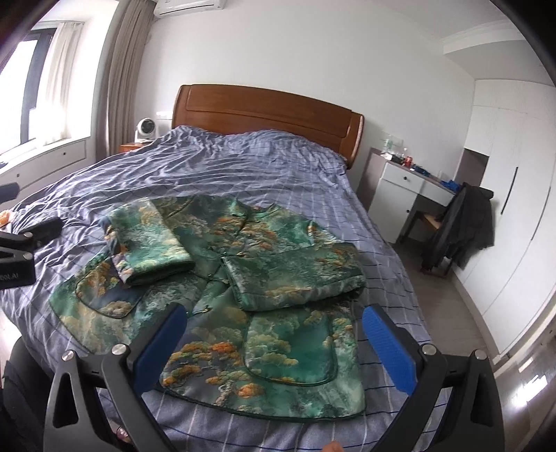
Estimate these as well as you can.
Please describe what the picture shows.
The picture shows a bedroom in which a camouflage garment is spread out on a bed with patterned bedding, with black gripper parts visible in the foreground.
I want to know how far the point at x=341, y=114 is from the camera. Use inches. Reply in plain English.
The distance from the camera to the point at x=341, y=114 is 65.3 inches.
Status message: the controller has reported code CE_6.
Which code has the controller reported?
The controller has reported code CE_6.
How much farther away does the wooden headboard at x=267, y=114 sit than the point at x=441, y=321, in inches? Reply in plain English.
The camera's distance to the wooden headboard at x=267, y=114 is greater than its distance to the point at x=441, y=321 by 22.9 inches.
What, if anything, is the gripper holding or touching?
Nothing visible
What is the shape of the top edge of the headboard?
Gently curved
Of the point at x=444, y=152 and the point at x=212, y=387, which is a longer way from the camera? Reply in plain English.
For the point at x=444, y=152 versus the point at x=212, y=387, the deeper object is the point at x=444, y=152.
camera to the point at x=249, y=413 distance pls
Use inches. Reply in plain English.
The camera is separated from the point at x=249, y=413 by 7.5 inches.
